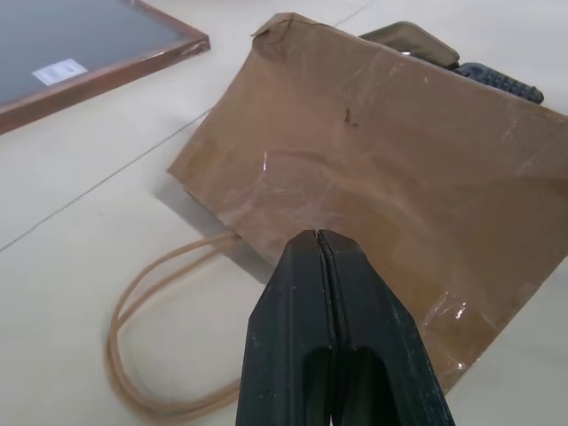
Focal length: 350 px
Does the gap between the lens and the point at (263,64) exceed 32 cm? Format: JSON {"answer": false}
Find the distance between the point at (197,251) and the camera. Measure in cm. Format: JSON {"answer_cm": 21.6}
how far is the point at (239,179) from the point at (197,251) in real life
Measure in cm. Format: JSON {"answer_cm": 5.2}
